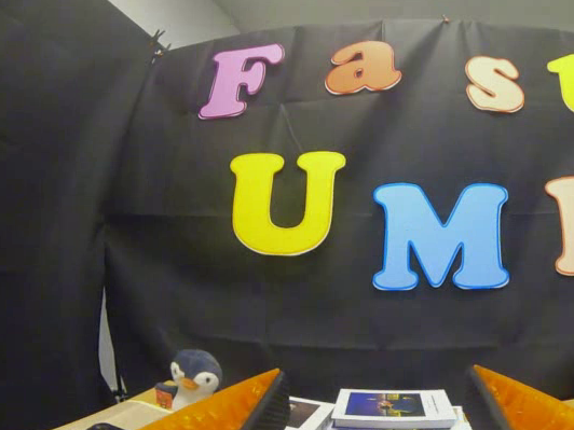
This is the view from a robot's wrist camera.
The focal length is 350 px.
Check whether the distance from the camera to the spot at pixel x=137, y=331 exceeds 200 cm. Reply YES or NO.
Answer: NO
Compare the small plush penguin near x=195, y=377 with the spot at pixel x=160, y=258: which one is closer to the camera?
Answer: The small plush penguin near x=195, y=377
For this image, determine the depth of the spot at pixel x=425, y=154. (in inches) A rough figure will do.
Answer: About 35 in
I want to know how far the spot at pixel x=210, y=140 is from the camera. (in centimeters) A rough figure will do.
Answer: About 115 cm
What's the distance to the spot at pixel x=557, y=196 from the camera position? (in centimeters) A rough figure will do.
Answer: About 74 cm
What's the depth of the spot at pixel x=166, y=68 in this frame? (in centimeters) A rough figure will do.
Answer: About 129 cm
